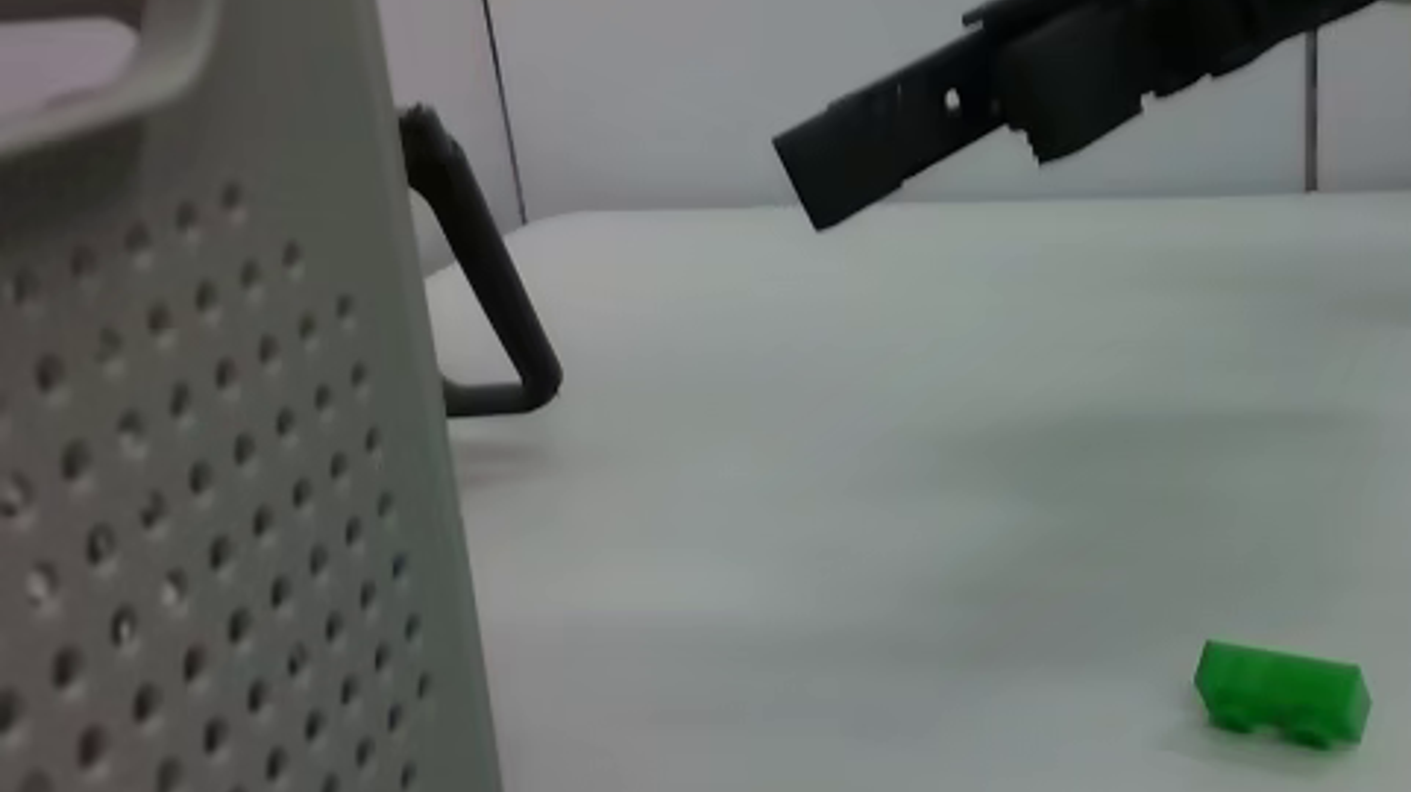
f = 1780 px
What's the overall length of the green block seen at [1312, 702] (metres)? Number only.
0.034

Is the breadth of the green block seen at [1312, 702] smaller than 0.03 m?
yes

